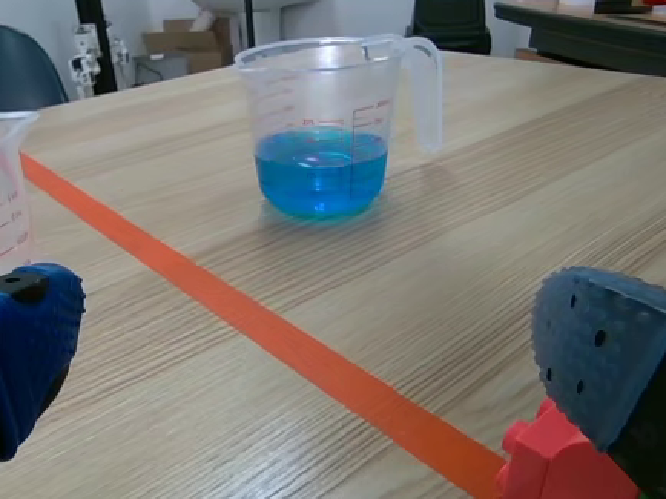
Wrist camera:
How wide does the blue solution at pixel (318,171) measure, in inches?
2.0
